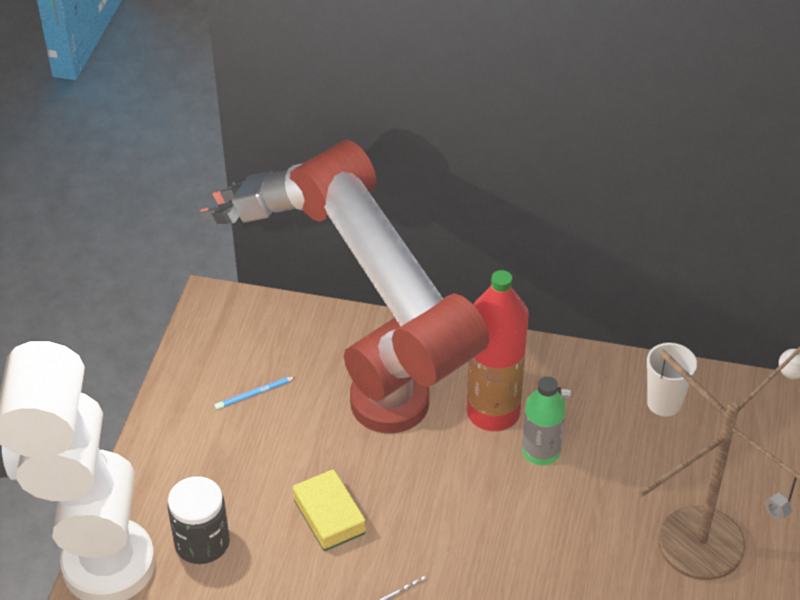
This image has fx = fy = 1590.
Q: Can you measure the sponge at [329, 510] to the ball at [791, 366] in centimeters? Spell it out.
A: seventy-two centimetres
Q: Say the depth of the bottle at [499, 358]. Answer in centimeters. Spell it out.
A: two hundred forty-four centimetres
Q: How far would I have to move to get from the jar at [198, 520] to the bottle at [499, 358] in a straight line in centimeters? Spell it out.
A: fifty-two centimetres
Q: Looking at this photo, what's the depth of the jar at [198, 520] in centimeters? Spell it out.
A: two hundred thirty-one centimetres
